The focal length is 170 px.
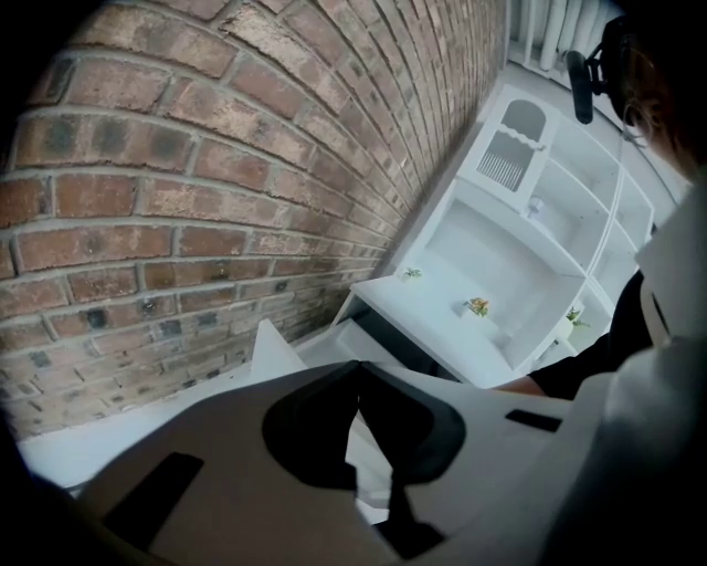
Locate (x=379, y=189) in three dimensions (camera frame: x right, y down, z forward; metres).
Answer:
(0.072, -0.285, 0.471)

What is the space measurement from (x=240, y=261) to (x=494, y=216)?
987 millimetres

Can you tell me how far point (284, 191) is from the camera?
0.26 m

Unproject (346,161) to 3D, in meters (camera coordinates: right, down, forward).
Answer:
(-0.020, -0.258, 0.312)

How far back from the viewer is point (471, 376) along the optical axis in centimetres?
33.5

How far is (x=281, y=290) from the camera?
16.43 inches

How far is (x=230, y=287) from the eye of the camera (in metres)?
0.29

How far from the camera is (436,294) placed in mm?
886

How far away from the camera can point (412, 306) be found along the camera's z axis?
542 millimetres

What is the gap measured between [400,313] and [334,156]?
1.331 ft

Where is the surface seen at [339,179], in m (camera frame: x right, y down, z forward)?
(-0.036, -0.227, 0.333)

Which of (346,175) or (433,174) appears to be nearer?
(346,175)

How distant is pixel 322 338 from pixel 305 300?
0.619 ft

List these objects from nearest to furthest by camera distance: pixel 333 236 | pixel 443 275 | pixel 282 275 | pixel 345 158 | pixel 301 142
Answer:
pixel 301 142
pixel 345 158
pixel 282 275
pixel 333 236
pixel 443 275

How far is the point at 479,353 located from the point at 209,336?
815 millimetres

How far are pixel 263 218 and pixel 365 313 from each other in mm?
541

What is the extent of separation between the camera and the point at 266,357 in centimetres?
23.1

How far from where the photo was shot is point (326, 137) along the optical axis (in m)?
0.24

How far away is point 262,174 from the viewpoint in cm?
20.8

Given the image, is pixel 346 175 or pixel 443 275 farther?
pixel 443 275

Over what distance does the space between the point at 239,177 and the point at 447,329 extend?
26.35 inches

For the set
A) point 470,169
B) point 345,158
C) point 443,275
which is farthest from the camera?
point 443,275
